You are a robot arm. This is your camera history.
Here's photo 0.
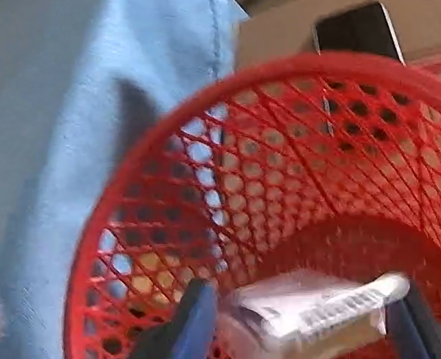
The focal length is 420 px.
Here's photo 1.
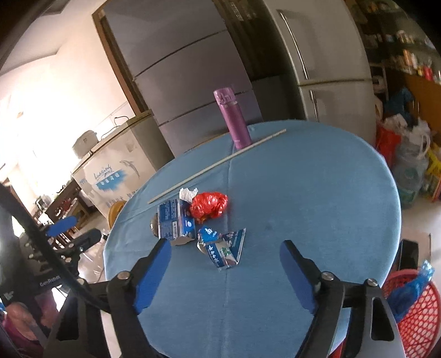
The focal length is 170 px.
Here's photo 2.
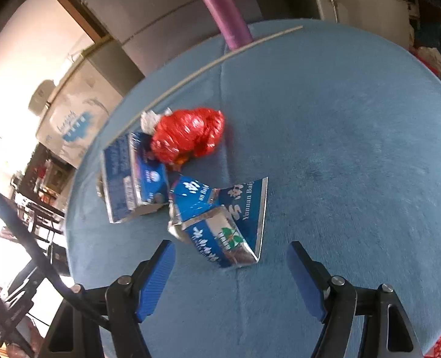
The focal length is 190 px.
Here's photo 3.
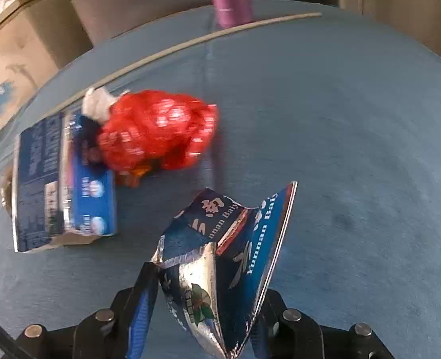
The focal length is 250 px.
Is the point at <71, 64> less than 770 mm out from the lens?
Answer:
Yes
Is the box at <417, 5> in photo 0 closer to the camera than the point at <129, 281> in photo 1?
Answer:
No
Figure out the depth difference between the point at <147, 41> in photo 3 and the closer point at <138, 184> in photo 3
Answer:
223 mm
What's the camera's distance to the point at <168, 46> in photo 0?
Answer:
295 mm
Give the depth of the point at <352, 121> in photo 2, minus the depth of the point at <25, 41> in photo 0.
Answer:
-166 mm
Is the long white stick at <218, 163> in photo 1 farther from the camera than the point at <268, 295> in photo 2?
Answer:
Yes
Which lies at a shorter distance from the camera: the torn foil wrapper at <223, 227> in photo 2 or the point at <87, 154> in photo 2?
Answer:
The torn foil wrapper at <223, 227> in photo 2
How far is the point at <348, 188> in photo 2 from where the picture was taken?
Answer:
131 mm
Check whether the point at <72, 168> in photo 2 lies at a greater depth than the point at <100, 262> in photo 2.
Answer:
Yes
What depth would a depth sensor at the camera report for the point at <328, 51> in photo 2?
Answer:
238 mm
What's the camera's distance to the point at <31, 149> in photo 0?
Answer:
221 mm
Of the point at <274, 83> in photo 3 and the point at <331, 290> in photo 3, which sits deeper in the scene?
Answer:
The point at <274, 83> in photo 3
